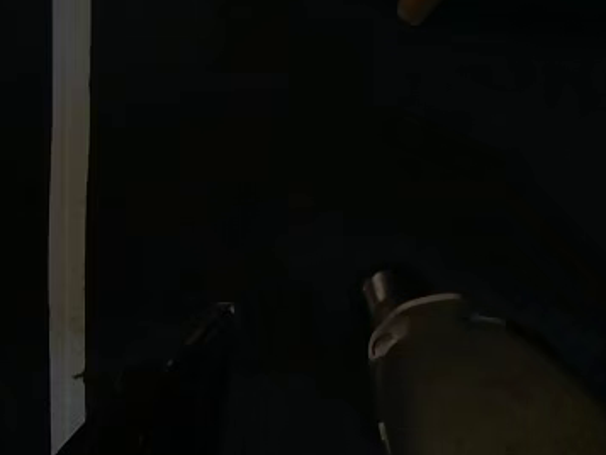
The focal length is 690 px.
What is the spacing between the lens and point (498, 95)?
0.606m

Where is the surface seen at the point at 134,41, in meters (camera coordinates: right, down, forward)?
(-0.140, -0.157, 0.620)

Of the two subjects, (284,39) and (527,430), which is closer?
(527,430)

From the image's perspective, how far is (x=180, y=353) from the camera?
8.9cm

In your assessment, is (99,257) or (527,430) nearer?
(527,430)

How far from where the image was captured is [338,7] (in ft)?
2.010

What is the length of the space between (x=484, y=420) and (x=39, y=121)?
0.553 metres

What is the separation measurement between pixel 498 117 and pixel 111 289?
14.43 inches

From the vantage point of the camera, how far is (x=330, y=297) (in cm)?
61.0

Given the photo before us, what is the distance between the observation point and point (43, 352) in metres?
0.610

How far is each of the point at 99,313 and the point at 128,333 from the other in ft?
0.096

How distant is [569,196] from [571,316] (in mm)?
110

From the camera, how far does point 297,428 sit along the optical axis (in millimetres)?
603

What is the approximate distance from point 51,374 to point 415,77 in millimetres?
400

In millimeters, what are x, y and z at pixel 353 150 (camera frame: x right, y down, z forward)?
(46, -67, 613)

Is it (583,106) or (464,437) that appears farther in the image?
(583,106)

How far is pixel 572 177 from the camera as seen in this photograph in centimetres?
60.3

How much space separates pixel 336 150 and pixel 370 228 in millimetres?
74

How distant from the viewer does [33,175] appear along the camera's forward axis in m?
0.618

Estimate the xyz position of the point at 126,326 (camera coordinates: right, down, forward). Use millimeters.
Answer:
(-147, 85, 609)

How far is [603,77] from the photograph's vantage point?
604mm
